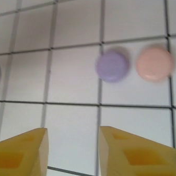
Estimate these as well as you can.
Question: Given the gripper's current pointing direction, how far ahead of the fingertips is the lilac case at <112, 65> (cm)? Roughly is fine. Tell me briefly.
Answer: Approximately 20 centimeters.

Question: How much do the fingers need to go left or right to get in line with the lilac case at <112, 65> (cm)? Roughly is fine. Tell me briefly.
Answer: Around 6 centimeters to the right.

